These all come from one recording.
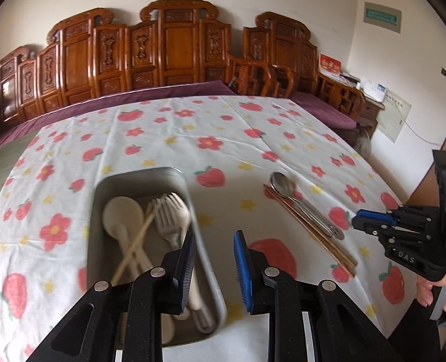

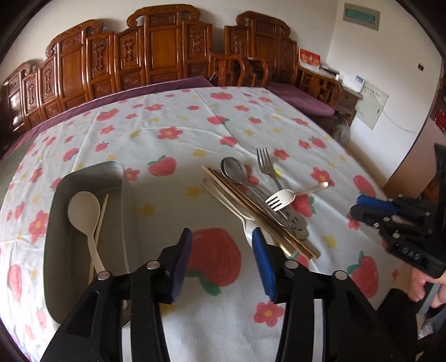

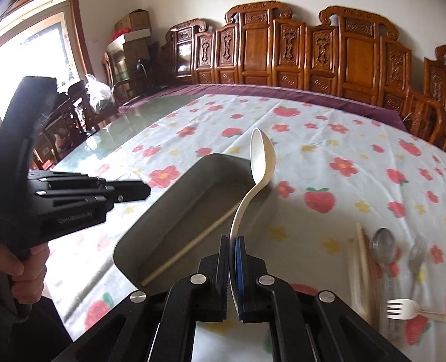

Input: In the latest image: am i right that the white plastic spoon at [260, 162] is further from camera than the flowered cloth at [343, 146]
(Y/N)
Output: N
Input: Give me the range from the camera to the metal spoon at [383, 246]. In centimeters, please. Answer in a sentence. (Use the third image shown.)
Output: The distance between the lens and the metal spoon at [383, 246] is 16.6 cm.
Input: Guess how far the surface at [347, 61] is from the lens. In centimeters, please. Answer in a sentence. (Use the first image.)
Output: From where the picture was taken, the surface at [347, 61] is about 139.4 cm away.
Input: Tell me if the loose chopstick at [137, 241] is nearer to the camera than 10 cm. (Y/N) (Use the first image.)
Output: N
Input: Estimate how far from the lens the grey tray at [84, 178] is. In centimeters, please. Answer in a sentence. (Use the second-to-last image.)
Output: In camera coordinates, the grey tray at [84, 178] has a depth of 19.4 cm.
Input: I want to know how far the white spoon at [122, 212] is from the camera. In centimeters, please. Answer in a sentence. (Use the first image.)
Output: The range from the camera to the white spoon at [122, 212] is 21.5 cm.
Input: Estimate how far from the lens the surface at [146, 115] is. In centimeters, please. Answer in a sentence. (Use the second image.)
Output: Along the camera's viewing axis, the surface at [146, 115] is 40.1 cm out.
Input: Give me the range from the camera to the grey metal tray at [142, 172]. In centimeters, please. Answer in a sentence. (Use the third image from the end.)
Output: The distance between the camera and the grey metal tray at [142, 172] comes out to 23.8 cm.
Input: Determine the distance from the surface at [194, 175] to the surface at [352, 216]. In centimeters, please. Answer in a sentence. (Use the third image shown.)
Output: distance from the surface at [194, 175] to the surface at [352, 216] is roughly 23.6 cm
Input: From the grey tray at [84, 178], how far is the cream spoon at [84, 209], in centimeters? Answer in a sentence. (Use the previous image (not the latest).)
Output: As the crow flies, the grey tray at [84, 178] to the cream spoon at [84, 209] is 4.7 cm.
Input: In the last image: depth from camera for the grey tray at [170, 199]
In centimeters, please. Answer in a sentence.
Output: Measured from the camera, the grey tray at [170, 199] is 24.9 cm away.
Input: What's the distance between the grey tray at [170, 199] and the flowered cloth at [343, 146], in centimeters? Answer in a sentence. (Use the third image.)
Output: The distance separating the grey tray at [170, 199] and the flowered cloth at [343, 146] is roughly 35.8 cm.
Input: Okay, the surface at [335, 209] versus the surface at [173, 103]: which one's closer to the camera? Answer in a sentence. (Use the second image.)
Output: Comparing the surface at [335, 209] and the surface at [173, 103], the smaller distance from the camera belongs to the surface at [335, 209].
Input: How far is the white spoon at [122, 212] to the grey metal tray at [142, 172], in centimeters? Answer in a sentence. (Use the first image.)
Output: The white spoon at [122, 212] and the grey metal tray at [142, 172] sit about 6.0 cm from each other.
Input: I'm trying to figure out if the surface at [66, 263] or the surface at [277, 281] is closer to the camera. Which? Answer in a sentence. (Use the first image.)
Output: Of the surface at [66, 263] and the surface at [277, 281], the lower depth value goes to the surface at [277, 281].
